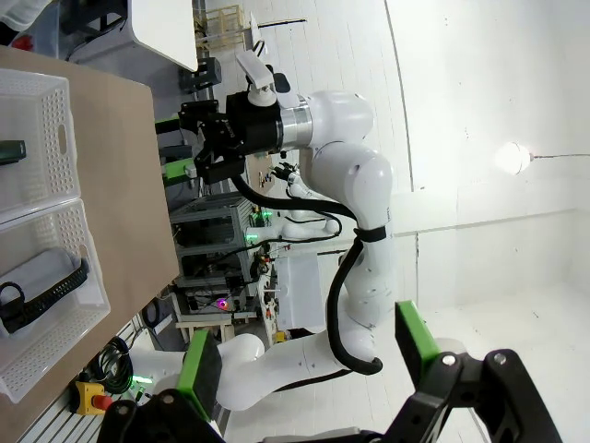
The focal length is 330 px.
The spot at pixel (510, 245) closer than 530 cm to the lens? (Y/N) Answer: Y
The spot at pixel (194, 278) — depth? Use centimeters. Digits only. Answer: 269.9
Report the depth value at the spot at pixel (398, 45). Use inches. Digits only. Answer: 130.8
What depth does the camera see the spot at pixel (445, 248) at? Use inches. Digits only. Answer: 150.2
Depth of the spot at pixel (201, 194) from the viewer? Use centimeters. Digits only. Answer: 340.5
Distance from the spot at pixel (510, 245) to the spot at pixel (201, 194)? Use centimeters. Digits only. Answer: 375.2
